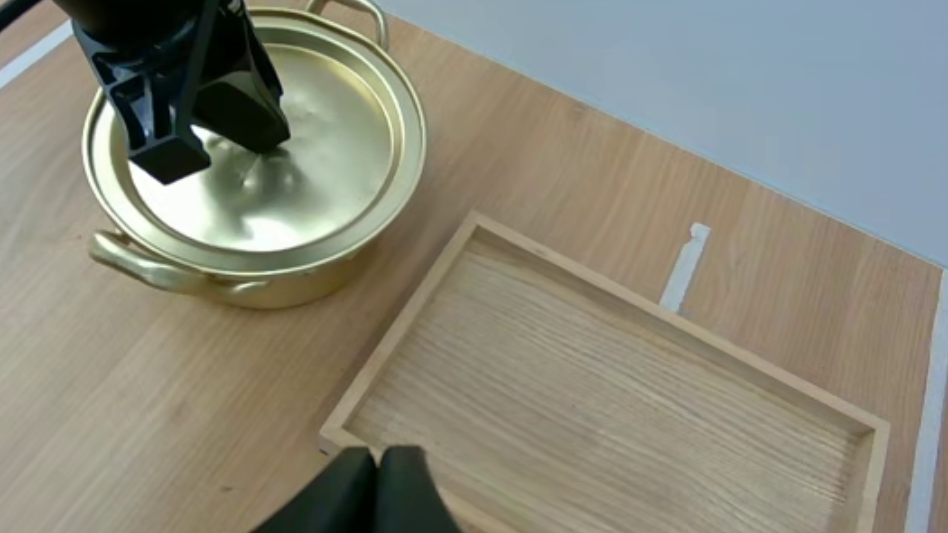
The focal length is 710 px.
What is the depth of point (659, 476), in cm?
36.3
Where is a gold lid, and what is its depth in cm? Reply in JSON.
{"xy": [295, 208], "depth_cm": 34.1}
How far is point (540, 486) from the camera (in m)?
0.353
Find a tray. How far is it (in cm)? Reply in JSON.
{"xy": [670, 477], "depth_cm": 36.3}
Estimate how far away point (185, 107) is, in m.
0.242
